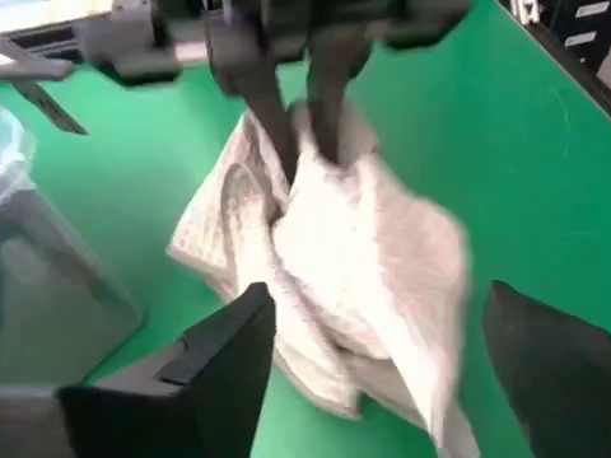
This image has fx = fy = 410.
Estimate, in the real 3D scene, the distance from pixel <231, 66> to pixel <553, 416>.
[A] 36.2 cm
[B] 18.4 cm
[B] 18.4 cm
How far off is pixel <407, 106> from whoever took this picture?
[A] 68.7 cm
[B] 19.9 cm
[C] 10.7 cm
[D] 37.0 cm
[D] 37.0 cm
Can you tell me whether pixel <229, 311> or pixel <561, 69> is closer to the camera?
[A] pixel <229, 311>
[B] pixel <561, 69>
[A] pixel <229, 311>
